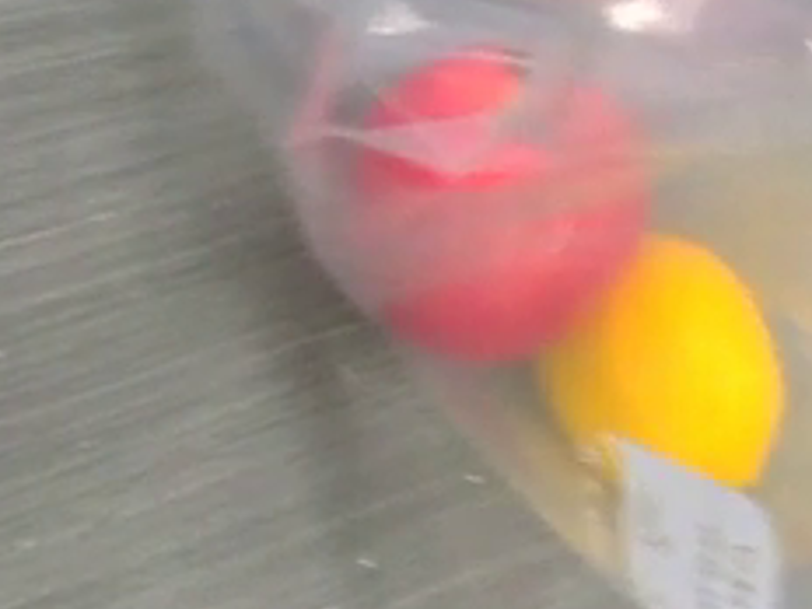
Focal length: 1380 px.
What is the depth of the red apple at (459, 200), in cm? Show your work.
Actual span ~ 7.4 cm
Opposite edges: (355, 164), (629, 259)
Span in the image = sqrt((629 - 355)**2 + (259 - 164)**2) = 290 px
Distance = focal length * actual span / span in the image = 1380 * 7.4 / 290 = 35.2 cm
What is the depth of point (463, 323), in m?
0.363
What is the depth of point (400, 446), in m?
0.417
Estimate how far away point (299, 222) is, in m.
0.407
